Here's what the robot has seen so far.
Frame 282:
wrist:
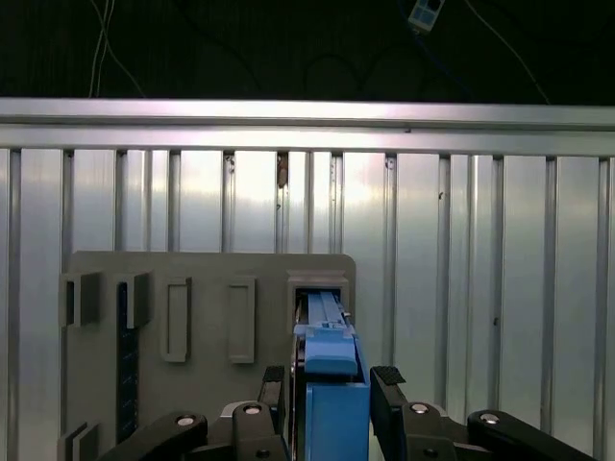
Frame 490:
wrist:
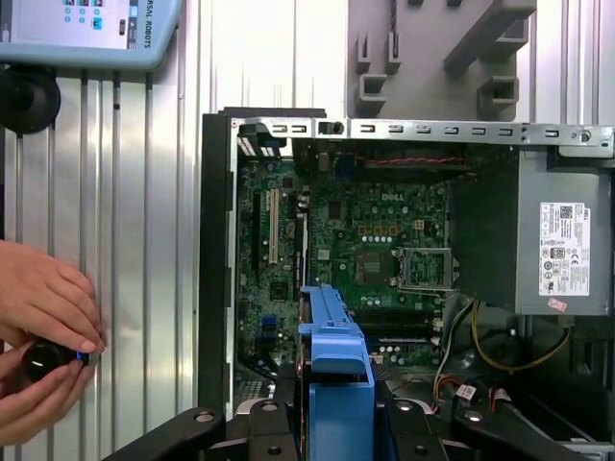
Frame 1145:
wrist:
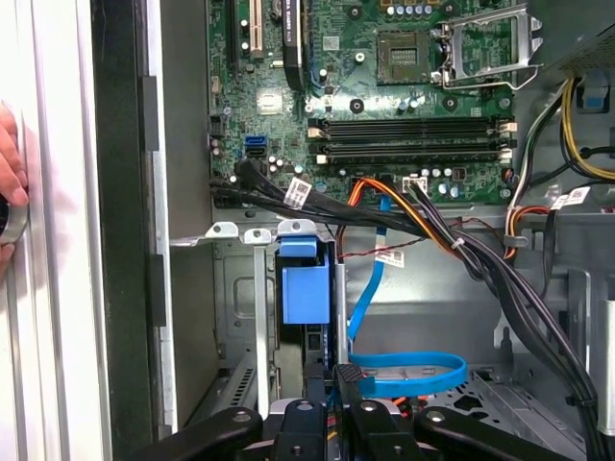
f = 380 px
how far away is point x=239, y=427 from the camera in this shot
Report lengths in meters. The depth is 0.100 m.
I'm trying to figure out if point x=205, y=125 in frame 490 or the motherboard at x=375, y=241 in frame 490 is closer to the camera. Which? point x=205, y=125 in frame 490
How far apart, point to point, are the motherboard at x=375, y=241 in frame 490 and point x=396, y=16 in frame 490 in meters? Best guess: 0.277 m.
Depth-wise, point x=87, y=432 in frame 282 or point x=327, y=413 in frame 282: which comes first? Point x=327, y=413 in frame 282 is closer to the camera.
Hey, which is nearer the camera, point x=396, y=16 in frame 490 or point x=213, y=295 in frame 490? I'd say point x=213, y=295 in frame 490.
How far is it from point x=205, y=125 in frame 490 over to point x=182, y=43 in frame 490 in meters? Around 0.246 m, point to point.
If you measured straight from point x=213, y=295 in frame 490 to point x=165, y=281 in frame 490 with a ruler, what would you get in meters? I'd say 0.204 m.
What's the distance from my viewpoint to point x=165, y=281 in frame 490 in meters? About 0.472 m from the camera.
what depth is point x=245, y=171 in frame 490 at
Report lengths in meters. Approximately 0.452 m.
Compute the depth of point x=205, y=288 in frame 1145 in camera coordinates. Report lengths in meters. 0.300 m.
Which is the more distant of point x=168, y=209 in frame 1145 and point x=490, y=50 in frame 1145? Probably point x=490, y=50 in frame 1145.
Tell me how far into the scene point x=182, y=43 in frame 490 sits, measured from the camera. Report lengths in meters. 0.471 m from the camera.
